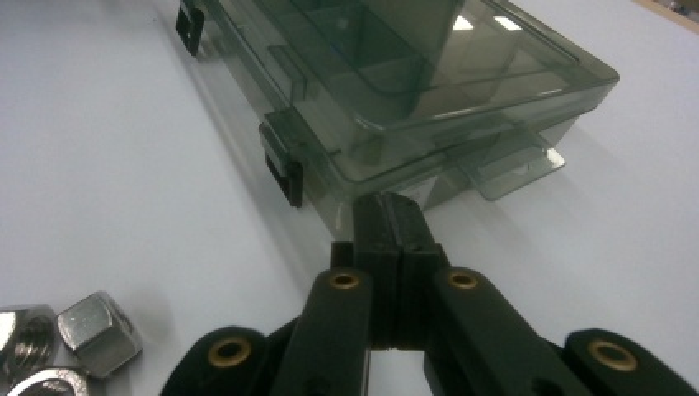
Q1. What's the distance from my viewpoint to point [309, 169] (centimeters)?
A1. Roughly 12.7 cm.

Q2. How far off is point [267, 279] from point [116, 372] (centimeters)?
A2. Roughly 5.2 cm.

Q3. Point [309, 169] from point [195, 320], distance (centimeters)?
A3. Roughly 6.3 cm.

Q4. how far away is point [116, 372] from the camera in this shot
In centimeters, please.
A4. Roughly 10.6 cm.

